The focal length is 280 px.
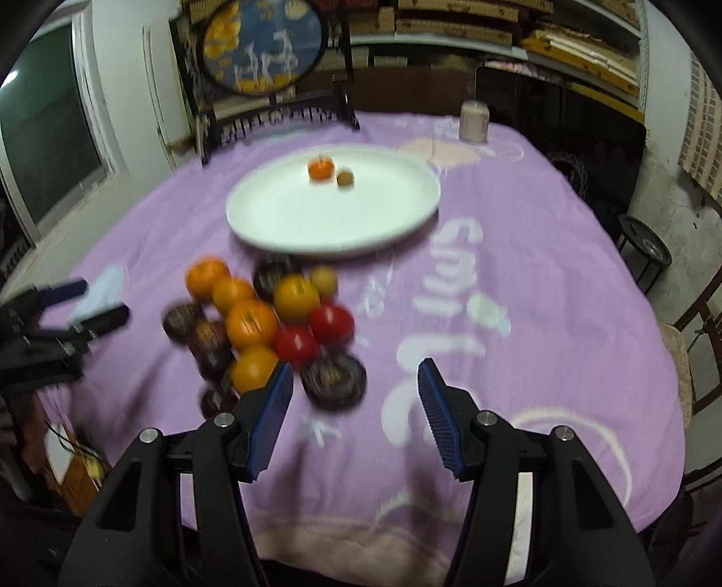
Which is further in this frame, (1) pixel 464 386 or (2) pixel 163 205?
(2) pixel 163 205

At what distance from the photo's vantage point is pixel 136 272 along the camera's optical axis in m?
0.279

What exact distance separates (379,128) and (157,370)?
641 mm

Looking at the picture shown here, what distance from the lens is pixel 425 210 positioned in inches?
10.56

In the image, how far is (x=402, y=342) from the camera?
7.95 inches

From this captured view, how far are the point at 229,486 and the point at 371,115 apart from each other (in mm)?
836

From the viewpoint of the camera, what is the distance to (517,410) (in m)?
0.153

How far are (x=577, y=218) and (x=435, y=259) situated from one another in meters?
0.244

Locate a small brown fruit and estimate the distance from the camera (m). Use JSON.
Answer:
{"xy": [344, 178], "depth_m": 0.342}

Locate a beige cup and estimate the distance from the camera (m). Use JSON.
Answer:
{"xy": [473, 120], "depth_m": 0.461}

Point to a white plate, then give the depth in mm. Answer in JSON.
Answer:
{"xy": [280, 221], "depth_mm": 310}

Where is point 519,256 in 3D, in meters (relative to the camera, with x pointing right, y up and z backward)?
(0.166, 0.040, -0.250)

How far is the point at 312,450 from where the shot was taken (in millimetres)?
149

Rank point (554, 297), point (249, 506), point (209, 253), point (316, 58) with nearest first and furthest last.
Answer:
point (249, 506), point (554, 297), point (209, 253), point (316, 58)

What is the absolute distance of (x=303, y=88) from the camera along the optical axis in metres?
1.053

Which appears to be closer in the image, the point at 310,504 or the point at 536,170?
the point at 310,504

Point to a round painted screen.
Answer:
(264, 45)

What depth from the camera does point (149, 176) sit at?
1081mm

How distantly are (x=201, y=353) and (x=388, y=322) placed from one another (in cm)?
14.6

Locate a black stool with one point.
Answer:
(645,249)

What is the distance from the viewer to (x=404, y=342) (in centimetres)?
20.2

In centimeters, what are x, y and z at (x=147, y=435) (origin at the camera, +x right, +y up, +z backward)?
(-6.5, -4.3, -5.9)
